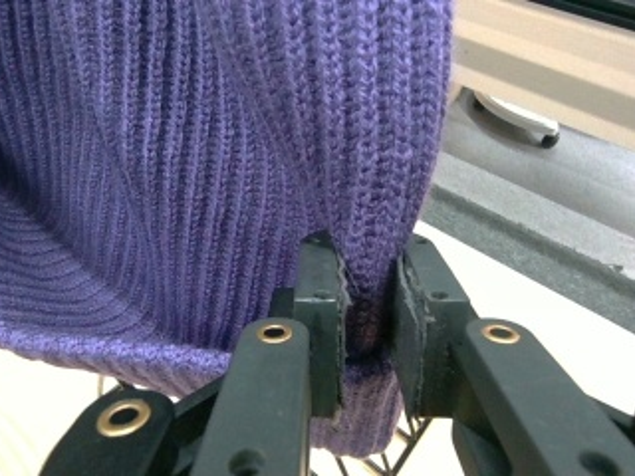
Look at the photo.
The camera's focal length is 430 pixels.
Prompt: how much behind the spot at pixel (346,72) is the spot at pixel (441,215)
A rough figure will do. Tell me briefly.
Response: 131 centimetres more distance.

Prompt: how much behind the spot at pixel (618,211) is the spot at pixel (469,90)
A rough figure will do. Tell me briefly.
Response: 52 centimetres more distance.

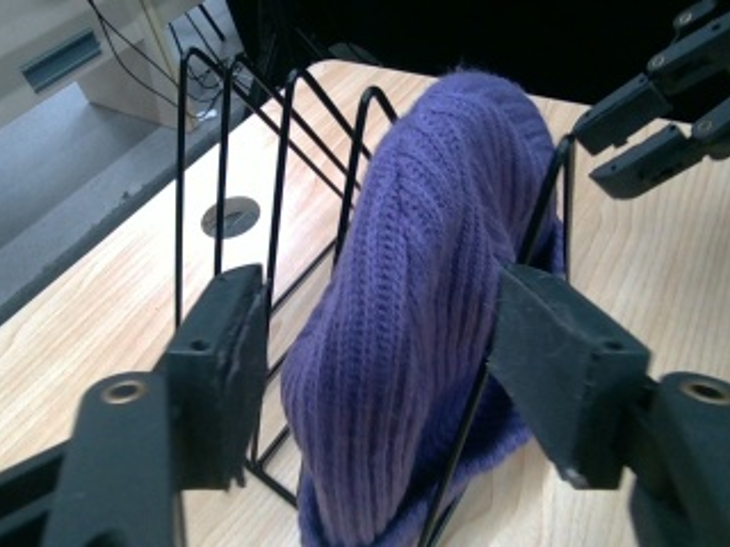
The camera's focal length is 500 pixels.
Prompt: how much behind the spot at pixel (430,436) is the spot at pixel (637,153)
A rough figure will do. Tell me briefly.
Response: 5 centimetres more distance.

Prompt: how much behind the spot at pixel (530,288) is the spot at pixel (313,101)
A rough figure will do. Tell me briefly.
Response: 41 centimetres more distance.

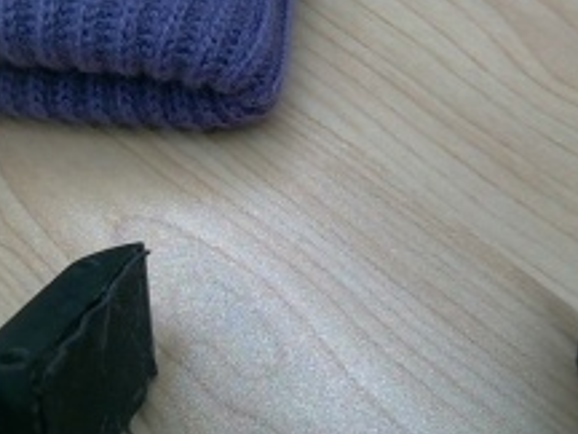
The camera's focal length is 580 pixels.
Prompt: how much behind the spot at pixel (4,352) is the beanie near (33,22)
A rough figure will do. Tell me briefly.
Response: 6 centimetres more distance.

